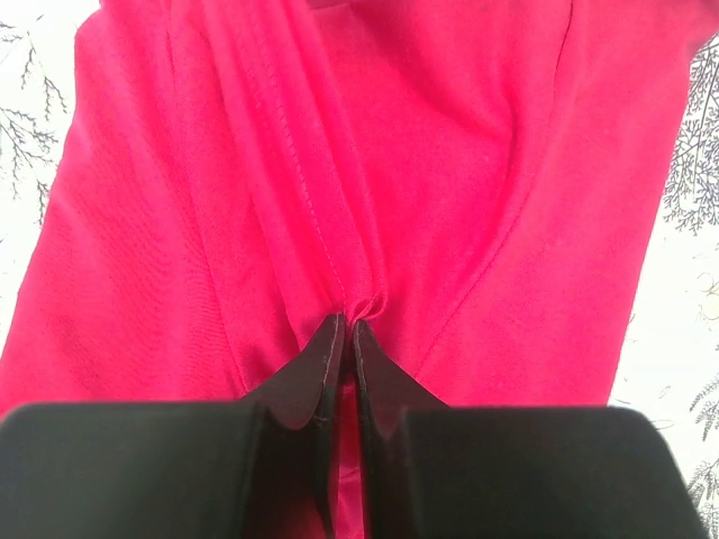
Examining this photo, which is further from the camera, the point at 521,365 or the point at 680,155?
the point at 680,155

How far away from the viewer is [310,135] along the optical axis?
6.13 inches

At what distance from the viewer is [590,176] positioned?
0.553 feet

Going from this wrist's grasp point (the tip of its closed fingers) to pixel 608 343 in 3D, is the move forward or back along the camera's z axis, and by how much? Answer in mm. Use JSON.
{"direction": "forward", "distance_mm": 20}

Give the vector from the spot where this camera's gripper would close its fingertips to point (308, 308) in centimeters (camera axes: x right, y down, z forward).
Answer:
(-1.3, -0.6, 0.3)

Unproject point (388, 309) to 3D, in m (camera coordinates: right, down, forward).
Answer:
(0.013, 0.013, 0.159)

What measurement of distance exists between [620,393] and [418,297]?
0.100 meters

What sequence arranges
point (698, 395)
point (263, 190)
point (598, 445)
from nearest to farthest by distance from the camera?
point (598, 445), point (263, 190), point (698, 395)

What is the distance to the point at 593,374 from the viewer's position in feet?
0.552

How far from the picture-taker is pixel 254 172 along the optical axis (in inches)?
6.10

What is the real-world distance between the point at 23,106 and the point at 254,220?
101 millimetres

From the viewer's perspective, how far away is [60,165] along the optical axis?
6.23 inches

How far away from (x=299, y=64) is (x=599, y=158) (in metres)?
0.119

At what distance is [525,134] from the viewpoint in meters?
0.163

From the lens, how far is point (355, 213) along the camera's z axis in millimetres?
158

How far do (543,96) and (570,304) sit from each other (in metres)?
0.079

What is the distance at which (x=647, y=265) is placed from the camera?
18.5 cm

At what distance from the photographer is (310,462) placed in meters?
0.047

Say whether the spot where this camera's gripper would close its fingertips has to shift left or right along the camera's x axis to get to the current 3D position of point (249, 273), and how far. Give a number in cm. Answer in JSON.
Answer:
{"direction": "left", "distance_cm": 3.5}

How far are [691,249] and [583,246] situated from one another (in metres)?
0.061

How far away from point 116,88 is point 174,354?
0.098 m

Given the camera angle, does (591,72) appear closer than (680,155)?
Yes

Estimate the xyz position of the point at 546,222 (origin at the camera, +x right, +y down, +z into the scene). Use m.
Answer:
(0.074, -0.019, 0.167)

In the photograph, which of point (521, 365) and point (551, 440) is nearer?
point (551, 440)

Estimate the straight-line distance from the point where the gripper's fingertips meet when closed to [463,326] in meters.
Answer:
0.045

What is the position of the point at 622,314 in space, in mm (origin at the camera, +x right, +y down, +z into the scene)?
(107, 16, 171)

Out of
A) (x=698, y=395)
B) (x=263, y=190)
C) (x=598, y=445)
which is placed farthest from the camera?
(x=698, y=395)
